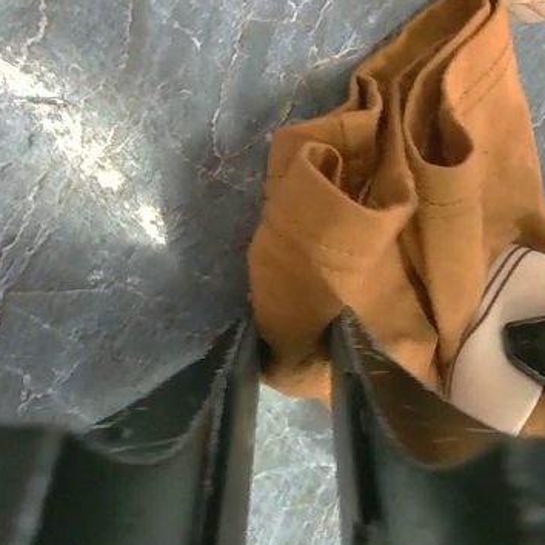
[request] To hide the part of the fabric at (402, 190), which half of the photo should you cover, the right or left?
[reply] right
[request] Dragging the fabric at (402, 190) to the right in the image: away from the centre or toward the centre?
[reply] away from the centre
